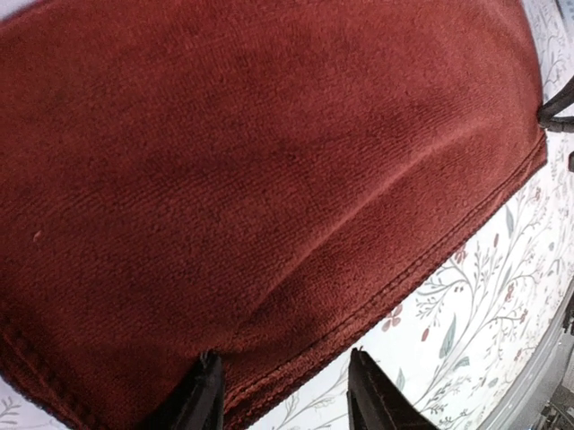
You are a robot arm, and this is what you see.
What's the distance between the gripper's fingertips and the maroon towel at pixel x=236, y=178? Tell me briefly.
0.063 metres.
